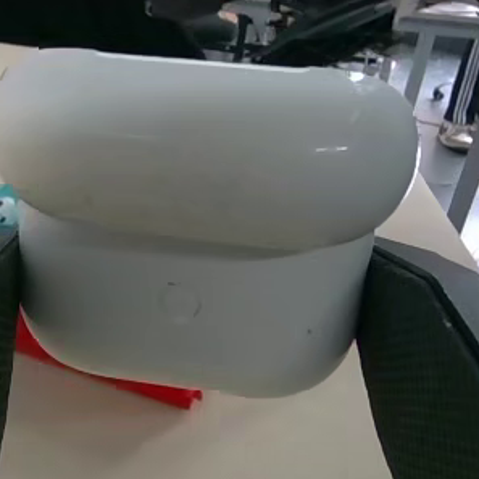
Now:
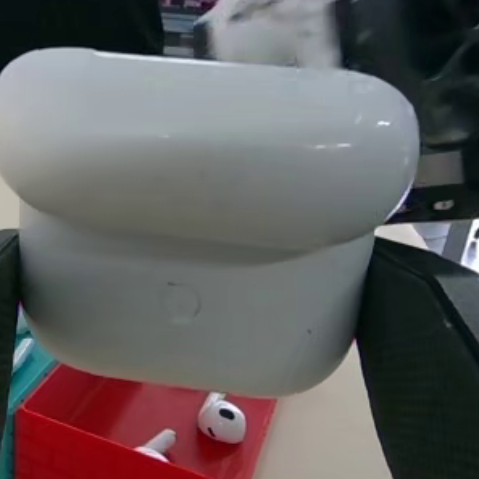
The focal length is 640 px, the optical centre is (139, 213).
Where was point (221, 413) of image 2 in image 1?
hidden
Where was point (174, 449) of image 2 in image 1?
hidden
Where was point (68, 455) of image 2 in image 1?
hidden
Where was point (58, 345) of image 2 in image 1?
on the gripper
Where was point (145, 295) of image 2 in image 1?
moved
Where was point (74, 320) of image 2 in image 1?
on the gripper
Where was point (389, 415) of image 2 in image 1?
on the gripper
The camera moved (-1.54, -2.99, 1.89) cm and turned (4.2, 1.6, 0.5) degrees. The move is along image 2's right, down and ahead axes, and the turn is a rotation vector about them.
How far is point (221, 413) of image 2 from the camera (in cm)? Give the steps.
Match in image 1: hidden, so can't triangulate
Depth by eye ≈ 27.8 cm
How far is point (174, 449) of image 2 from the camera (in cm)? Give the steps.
Match in image 1: hidden, so can't triangulate
Depth by eye ≈ 27.0 cm
